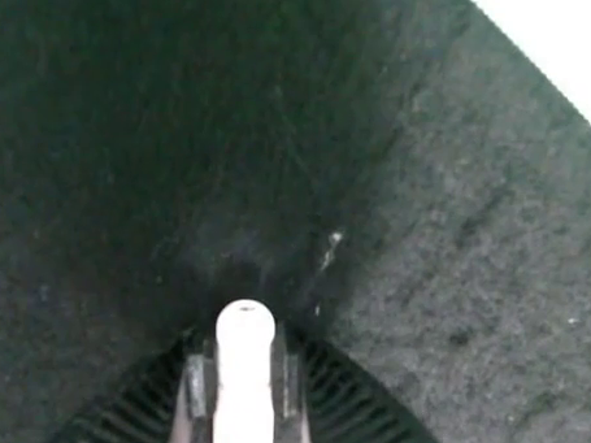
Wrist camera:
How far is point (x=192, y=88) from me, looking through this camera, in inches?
5 inches

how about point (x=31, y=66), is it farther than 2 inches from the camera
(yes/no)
Yes

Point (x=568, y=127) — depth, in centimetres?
12 centimetres

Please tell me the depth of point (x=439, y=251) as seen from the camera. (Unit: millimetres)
126 millimetres

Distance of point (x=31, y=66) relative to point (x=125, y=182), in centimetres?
3 centimetres

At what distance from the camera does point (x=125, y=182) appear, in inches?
5 inches

